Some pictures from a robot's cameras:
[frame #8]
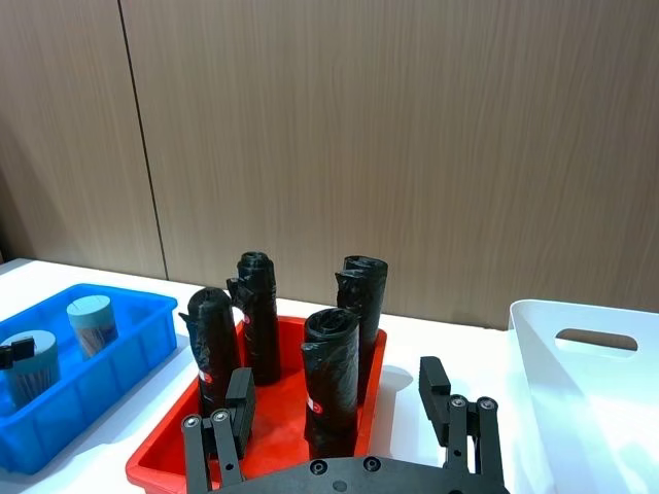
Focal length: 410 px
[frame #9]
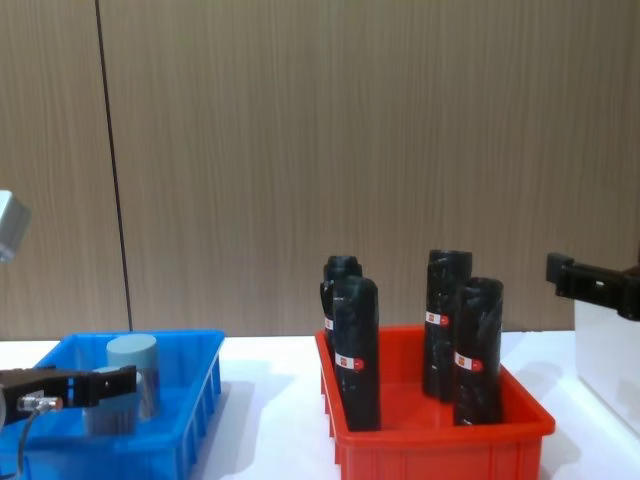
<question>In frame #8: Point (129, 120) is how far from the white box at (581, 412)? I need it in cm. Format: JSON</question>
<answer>{"estimate_cm": 75.0}</answer>
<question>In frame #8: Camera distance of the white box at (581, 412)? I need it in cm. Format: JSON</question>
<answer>{"estimate_cm": 44.0}</answer>
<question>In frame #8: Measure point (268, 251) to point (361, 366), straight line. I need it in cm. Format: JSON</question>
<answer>{"estimate_cm": 29.4}</answer>
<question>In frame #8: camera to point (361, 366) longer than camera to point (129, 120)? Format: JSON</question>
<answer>{"estimate": false}</answer>
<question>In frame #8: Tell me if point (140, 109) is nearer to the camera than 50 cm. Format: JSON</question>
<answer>{"estimate": false}</answer>
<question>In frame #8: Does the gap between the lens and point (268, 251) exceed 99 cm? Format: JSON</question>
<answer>{"estimate": false}</answer>
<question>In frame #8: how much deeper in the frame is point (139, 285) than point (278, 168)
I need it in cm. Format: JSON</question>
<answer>{"estimate_cm": 12.9}</answer>
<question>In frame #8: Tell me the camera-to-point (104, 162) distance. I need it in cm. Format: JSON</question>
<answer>{"estimate_cm": 70.4}</answer>
